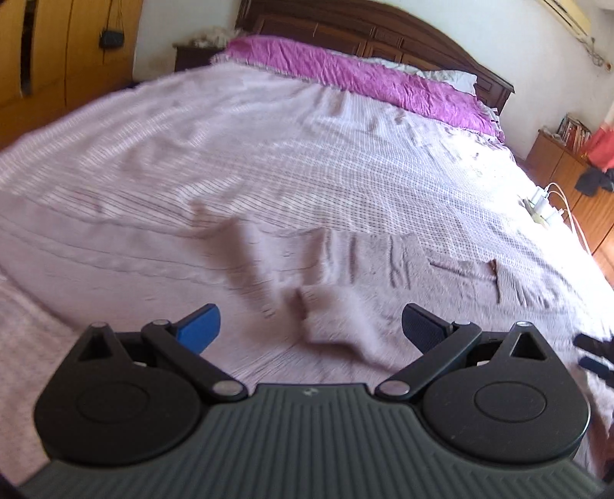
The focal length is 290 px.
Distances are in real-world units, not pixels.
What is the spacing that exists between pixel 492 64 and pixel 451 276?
86.20 inches

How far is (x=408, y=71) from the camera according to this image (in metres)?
1.508

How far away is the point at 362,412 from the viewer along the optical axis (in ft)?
0.174

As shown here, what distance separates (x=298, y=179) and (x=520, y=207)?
708 mm

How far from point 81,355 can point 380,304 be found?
0.242 m

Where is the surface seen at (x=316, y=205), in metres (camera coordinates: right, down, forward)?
(0.007, -0.039, 0.362)

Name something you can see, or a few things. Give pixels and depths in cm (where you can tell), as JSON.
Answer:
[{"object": "magenta pillow", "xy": [345, 73], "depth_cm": 122.5}, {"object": "dark wooden headboard", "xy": [383, 30], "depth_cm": 152.5}, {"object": "wooden dresser", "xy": [567, 172]}, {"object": "pale pink knitted cardigan", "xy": [383, 261], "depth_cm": 30.4}, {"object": "pink checked cover", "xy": [307, 153], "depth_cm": 48.3}]

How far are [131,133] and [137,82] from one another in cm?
220.7

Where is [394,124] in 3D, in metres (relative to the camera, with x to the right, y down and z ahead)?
(0.298, -0.402, 0.940)

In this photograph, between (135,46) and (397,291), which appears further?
(135,46)

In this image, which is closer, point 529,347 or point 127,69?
point 529,347

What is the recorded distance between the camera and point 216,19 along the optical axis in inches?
61.45

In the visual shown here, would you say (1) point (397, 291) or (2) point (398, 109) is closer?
(1) point (397, 291)

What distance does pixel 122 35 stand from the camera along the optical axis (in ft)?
4.511

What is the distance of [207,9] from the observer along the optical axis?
1.507 m

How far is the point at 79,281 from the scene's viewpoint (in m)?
0.177

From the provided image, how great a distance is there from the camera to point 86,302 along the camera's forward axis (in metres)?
0.166

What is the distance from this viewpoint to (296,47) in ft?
3.946
